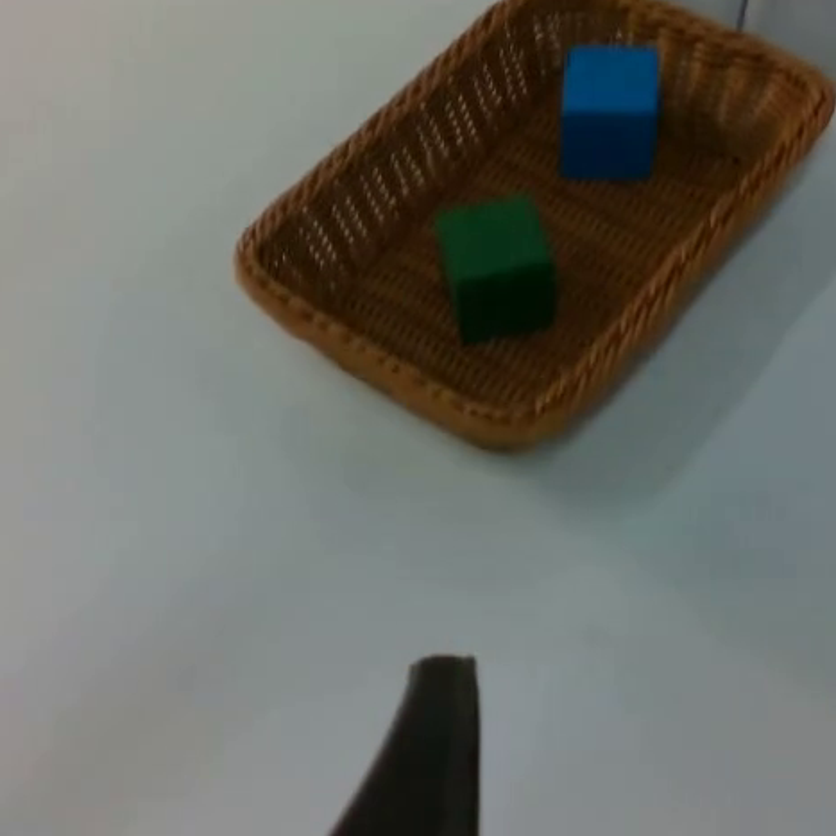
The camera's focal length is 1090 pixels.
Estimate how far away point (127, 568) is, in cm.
52.1
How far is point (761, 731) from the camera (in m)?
0.456
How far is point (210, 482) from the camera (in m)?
0.543
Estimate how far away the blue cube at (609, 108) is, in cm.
57.8
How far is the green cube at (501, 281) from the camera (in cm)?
54.1
